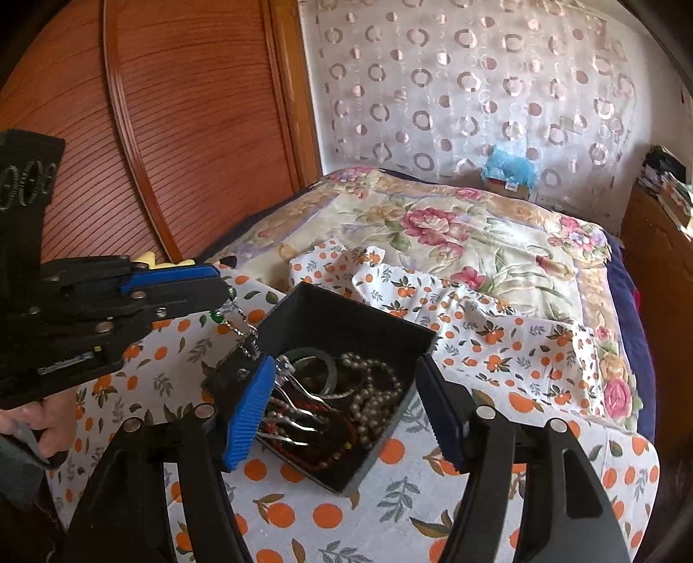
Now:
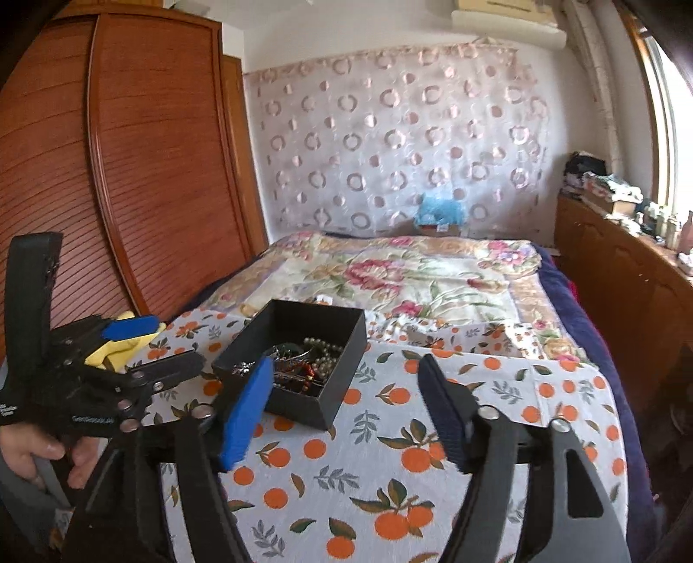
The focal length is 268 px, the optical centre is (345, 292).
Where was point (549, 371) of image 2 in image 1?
[620, 452]
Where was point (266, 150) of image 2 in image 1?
[324, 77]
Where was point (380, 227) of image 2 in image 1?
[444, 172]
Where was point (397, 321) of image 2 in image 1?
[455, 292]
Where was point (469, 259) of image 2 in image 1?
[539, 231]
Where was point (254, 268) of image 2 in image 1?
[301, 202]
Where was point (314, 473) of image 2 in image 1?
[320, 545]
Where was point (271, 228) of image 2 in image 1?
[326, 158]
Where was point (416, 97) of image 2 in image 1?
[495, 42]
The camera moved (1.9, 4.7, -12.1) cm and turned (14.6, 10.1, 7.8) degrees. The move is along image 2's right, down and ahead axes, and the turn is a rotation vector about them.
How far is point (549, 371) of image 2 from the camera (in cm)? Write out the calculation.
Match in image 1: (620, 452)
Lens distortion: too large to triangulate
Estimated depth ≈ 23.1 cm
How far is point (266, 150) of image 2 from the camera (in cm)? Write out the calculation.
Match in image 1: (324, 77)
Lens distortion: too large to triangulate
Estimated depth ≈ 196.0 cm
